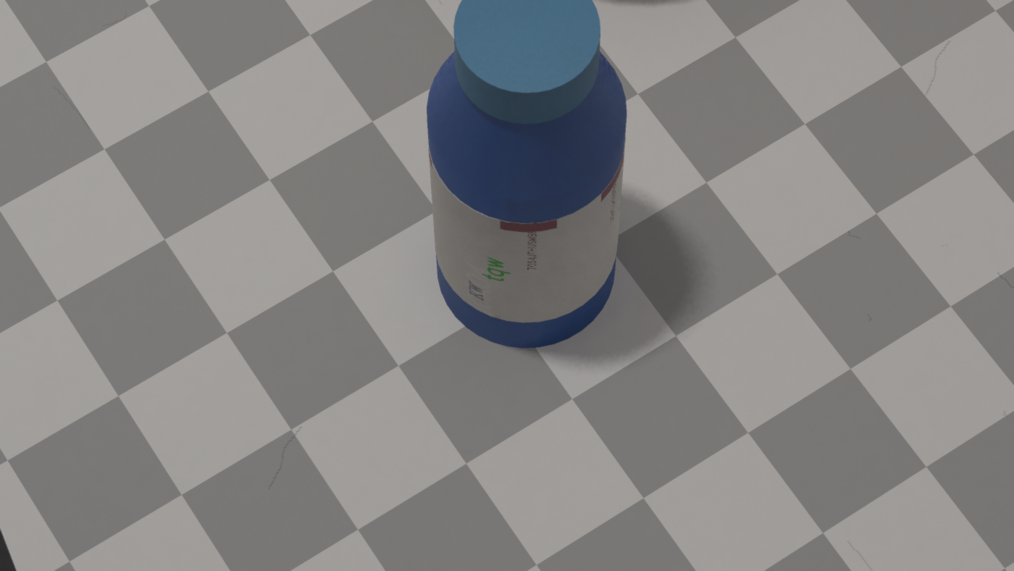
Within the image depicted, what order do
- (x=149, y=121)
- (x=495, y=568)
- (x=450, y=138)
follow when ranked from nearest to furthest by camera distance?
1. (x=450, y=138)
2. (x=495, y=568)
3. (x=149, y=121)

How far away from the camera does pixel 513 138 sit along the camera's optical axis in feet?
1.79

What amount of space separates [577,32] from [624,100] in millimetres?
35

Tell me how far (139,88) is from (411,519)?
0.13 m

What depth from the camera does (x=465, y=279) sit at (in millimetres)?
604

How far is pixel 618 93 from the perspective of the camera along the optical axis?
1.843ft

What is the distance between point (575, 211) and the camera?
567 mm

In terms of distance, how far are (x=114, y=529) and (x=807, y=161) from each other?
0.19m

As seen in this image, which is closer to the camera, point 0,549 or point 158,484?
point 0,549

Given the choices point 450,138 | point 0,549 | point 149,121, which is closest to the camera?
point 0,549

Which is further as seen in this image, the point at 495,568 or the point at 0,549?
the point at 495,568

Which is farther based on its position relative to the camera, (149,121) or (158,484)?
(149,121)

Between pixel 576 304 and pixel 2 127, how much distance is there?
0.15 m

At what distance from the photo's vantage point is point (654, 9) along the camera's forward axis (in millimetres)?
666

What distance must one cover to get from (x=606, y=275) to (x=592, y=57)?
0.312ft

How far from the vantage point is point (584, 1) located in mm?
537

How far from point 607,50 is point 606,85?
109 mm

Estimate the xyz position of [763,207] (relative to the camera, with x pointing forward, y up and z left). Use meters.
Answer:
(0.642, 0.019, -0.063)

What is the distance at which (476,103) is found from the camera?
54.1cm

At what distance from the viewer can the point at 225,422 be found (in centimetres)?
61.9

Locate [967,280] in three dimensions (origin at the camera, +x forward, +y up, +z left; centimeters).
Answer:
(63.3, 0.1, -11.1)

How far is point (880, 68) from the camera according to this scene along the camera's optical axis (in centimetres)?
65.9

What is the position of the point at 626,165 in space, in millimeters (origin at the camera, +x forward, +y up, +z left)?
(647, 30, -29)
